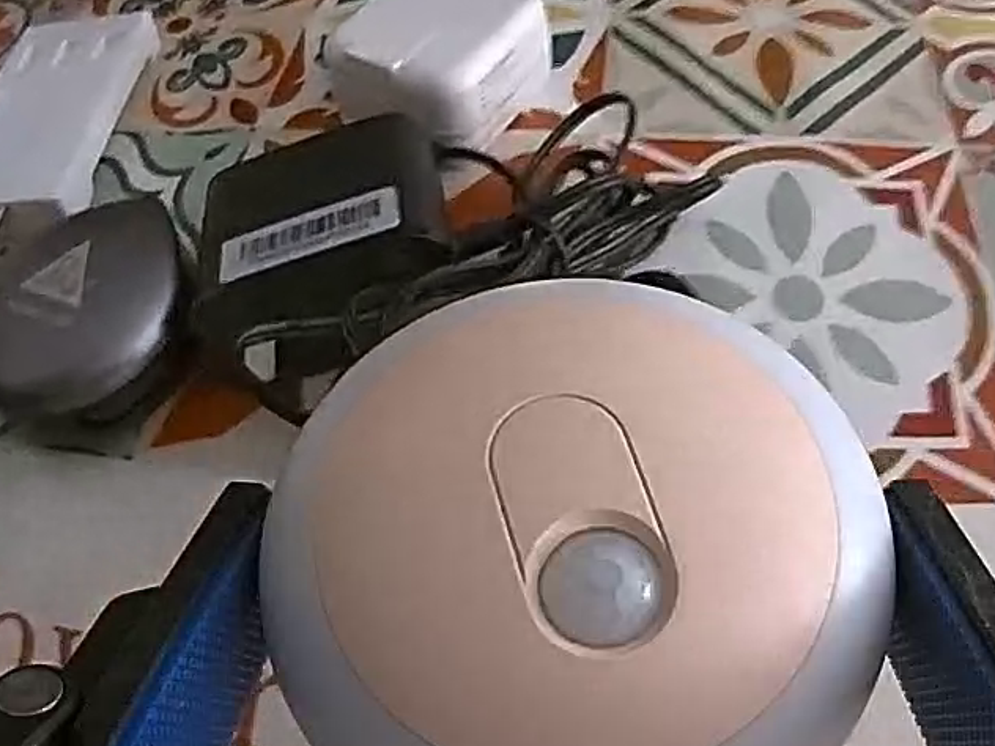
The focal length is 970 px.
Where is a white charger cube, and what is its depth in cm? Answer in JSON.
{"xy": [452, 49], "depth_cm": 22.3}
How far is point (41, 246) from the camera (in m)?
0.191
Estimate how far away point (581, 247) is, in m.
0.192
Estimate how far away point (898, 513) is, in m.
0.102
